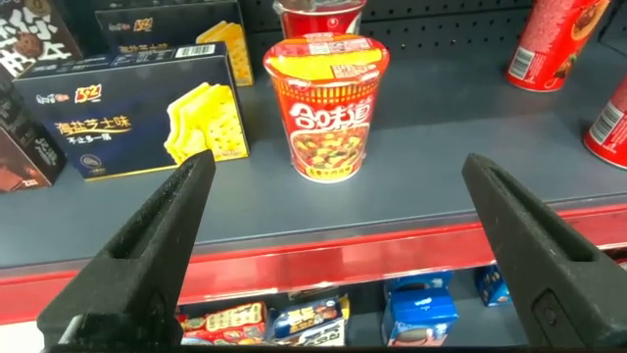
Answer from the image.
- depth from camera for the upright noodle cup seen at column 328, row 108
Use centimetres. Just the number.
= 22.9
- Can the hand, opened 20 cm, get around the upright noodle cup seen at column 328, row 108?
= yes
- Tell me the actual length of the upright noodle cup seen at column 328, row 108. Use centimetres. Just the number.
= 12.2
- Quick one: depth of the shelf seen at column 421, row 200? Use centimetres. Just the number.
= 27.9
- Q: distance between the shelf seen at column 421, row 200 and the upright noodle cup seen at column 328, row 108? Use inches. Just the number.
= 4.7
